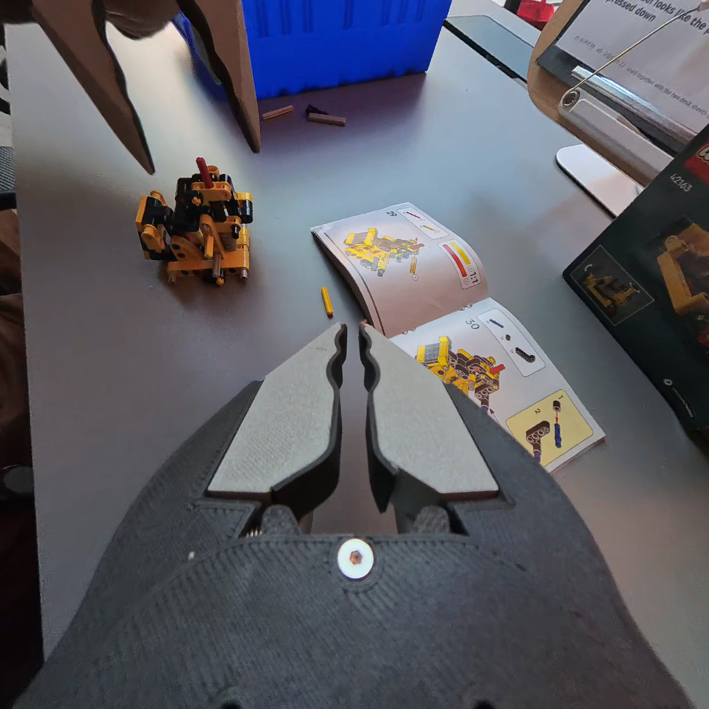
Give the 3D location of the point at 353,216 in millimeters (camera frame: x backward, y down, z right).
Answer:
(-254, -118, -1)

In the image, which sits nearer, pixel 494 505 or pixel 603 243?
pixel 494 505

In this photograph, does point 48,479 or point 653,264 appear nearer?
point 48,479

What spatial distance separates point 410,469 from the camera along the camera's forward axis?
6.8 centimetres

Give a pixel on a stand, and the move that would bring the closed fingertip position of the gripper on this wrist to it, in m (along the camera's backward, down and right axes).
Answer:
(609, 126), offset (-0.074, -0.160, 0.195)

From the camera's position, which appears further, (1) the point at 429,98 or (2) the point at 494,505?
(1) the point at 429,98

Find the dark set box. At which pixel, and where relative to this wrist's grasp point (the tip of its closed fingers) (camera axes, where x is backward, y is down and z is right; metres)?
(652,299), offset (-0.044, -0.023, 0.197)

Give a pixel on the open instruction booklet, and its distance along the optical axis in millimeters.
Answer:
[441,314], 220 millimeters

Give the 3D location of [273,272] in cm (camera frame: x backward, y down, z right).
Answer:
(-22.5, -6.2, -6.1)

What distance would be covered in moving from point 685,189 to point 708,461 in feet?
0.550

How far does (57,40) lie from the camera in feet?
0.426

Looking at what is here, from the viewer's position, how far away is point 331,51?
324 millimetres

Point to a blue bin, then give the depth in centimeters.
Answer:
(337, 42), 32.0 centimeters

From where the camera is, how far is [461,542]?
0.052m

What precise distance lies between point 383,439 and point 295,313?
5.98 inches

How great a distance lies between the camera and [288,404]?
87 mm

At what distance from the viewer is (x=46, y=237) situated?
218 mm

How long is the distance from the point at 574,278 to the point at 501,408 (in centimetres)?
14.0

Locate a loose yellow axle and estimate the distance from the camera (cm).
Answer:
(326, 301), 21.2 cm

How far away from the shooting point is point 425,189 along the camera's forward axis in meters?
0.288

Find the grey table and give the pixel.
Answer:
[115,383]

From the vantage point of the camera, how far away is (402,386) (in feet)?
0.309

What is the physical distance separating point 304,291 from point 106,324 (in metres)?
0.129
